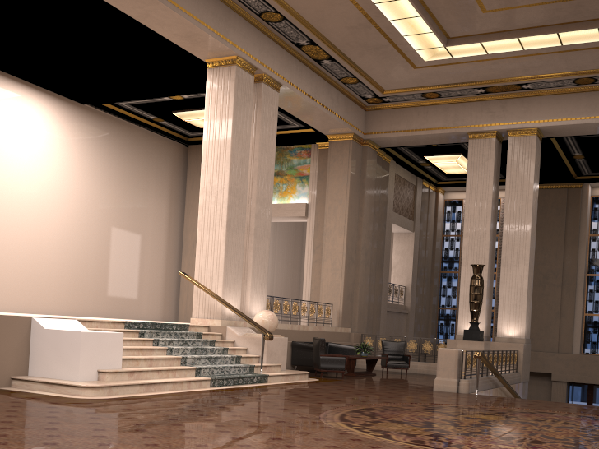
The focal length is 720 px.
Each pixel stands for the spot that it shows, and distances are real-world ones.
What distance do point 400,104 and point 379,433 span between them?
46.1 ft

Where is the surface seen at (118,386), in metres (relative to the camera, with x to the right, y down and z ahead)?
(-2.41, 2.13, 9.47)

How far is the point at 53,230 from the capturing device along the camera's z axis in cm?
1804

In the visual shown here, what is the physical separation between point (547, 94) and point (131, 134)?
11042 mm

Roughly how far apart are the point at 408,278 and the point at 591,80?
9243mm

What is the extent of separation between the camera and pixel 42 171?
17.9 metres

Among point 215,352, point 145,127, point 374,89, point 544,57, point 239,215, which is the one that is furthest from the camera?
point 145,127

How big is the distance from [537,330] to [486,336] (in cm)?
648

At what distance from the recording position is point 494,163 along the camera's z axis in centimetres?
1889

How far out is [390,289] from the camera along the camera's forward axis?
23.2 m

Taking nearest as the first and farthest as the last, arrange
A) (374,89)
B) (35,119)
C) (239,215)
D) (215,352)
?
(215,352)
(239,215)
(35,119)
(374,89)

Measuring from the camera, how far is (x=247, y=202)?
619 inches

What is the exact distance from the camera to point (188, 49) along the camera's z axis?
48.9 feet

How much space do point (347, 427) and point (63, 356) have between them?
421cm

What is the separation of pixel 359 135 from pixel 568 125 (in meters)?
5.39

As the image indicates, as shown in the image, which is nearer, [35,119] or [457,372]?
[457,372]

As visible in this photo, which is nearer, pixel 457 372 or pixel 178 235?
pixel 457 372

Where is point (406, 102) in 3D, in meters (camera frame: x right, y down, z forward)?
(2.89, -3.23, 19.99)

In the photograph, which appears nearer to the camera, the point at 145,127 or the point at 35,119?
the point at 35,119

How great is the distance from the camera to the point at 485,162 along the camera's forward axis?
18931mm

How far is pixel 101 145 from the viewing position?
1965 centimetres

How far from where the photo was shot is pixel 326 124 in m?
19.4

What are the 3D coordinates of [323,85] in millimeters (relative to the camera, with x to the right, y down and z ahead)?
(601, -3336, 18298)
